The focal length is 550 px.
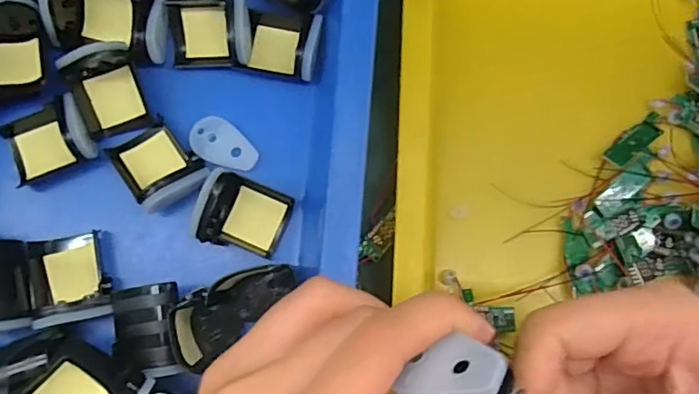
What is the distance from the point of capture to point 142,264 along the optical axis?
27.7cm

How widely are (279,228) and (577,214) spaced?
15.3cm

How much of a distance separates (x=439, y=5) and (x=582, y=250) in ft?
0.471

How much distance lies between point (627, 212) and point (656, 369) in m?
0.139

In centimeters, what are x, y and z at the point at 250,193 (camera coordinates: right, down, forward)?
(-5.0, -0.2, 27.4)

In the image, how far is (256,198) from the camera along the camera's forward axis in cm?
27.4

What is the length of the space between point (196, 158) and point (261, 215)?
1.68 inches

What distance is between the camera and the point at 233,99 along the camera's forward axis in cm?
28.2

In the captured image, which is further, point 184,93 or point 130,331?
point 184,93

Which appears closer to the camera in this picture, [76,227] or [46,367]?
[46,367]

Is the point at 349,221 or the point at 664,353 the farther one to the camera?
the point at 349,221

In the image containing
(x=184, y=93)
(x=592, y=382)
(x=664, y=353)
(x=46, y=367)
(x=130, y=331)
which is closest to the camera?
(x=664, y=353)

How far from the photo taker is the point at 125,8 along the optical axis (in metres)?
0.274

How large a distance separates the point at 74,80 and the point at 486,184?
21.2 cm

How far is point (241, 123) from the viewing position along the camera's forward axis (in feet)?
0.922

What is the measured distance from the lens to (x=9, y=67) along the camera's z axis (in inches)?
10.49

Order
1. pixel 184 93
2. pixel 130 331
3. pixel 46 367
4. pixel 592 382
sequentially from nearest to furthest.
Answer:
pixel 592 382
pixel 46 367
pixel 130 331
pixel 184 93

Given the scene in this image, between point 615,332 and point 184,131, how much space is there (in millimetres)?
211

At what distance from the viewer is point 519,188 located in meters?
0.284

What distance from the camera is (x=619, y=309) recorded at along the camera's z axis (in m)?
0.161

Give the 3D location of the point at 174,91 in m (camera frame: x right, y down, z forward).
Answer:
(-0.089, -0.054, 0.278)

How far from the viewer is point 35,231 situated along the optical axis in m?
0.274

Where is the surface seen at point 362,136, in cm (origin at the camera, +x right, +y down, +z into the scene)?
(0.6, -2.8, 25.2)
